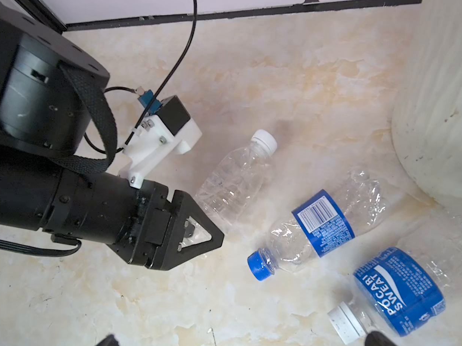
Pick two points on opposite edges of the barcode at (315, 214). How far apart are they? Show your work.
Actual size ≈ 3.4 cm
Opposite edges: (302, 223), (331, 205)
Size in the image = √((331 − 302)² + (223 − 205)²) = 34 px
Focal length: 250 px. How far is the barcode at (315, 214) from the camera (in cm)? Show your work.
Distance = focal length × actual size ÷ size in the image = 250 × 3.4 ÷ 34 = 25.0 cm
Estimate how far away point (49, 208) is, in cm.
17.5
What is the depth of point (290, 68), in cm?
38.2
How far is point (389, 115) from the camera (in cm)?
31.6
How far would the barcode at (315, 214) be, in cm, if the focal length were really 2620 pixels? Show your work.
Distance = focal length × actual size ÷ size in the image = 2620 × 3.4 ÷ 34 = 262.0 cm
